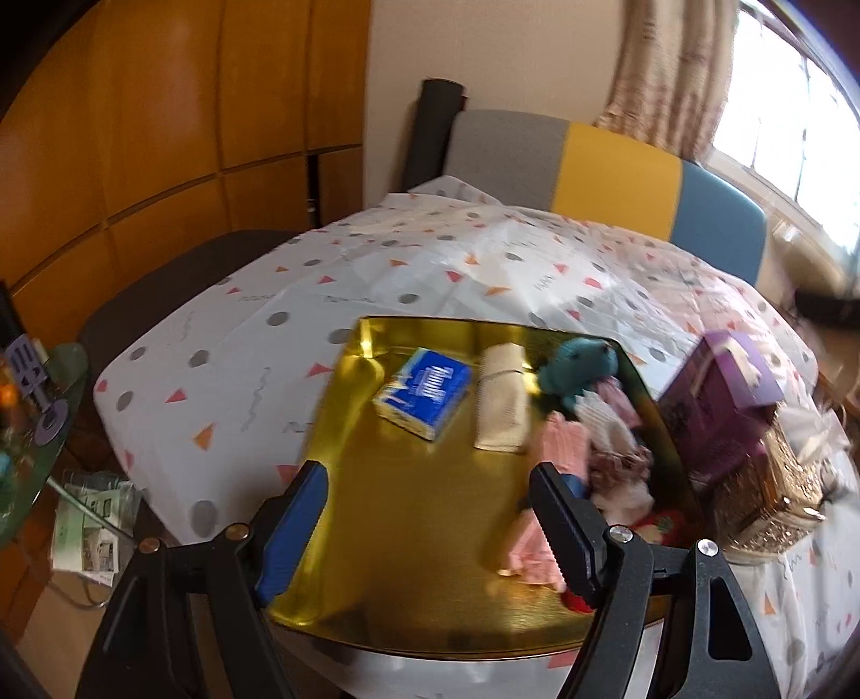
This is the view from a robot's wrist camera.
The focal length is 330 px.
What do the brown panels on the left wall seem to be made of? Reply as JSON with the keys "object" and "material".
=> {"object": "brown wall panels", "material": "wood"}
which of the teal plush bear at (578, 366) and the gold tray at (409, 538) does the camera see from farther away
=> the teal plush bear
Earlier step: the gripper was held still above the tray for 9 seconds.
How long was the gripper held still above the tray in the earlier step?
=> 9 seconds
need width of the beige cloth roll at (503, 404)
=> I'd put it at 4.3cm.
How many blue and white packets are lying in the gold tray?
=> There is one blue and white packet in the tray.
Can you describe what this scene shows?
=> A shiny gold tray sits on a table covered with a white cloth printed with small coloured shapes, and it holds a blue and white packet, a beige cloth bundle, a teal soft toy and some pink and white fabric items. Two dark gripper arms reach in from the bottom of the view. Behind the table are wooden panels, a grey, yellow and blue backrest and a bright window with a curtain.
